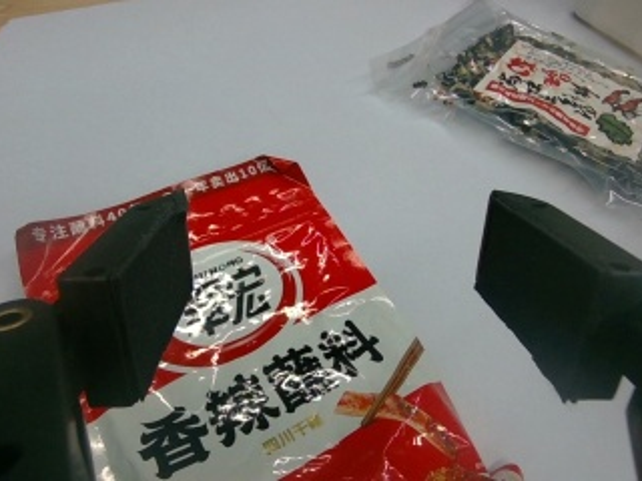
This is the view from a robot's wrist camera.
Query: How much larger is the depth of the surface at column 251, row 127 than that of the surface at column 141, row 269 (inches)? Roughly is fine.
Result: That's about 8 inches.
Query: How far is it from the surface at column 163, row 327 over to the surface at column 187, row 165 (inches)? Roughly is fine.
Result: I'd say 8 inches.
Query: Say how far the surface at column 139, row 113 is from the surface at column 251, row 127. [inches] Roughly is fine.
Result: Straight line: 3 inches.
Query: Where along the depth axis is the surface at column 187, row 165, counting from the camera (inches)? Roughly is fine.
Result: The camera is 11 inches from the surface at column 187, row 165.
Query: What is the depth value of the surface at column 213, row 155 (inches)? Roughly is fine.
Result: It's about 11 inches away.
